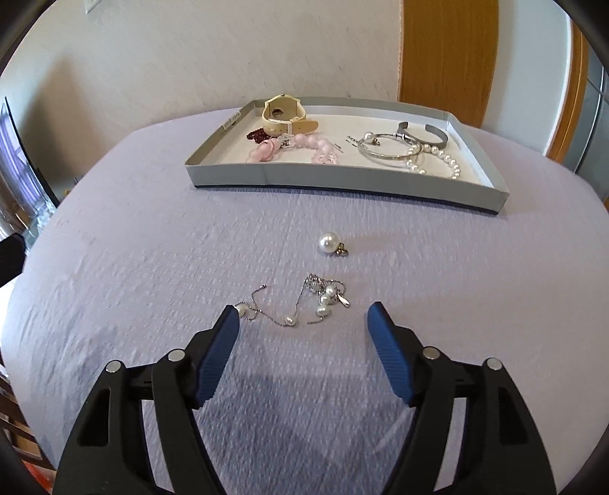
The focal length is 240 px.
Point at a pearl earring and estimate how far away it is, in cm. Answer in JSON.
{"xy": [328, 243], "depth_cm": 14.6}
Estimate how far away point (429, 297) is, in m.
0.13
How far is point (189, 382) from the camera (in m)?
0.06
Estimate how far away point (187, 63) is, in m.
0.31
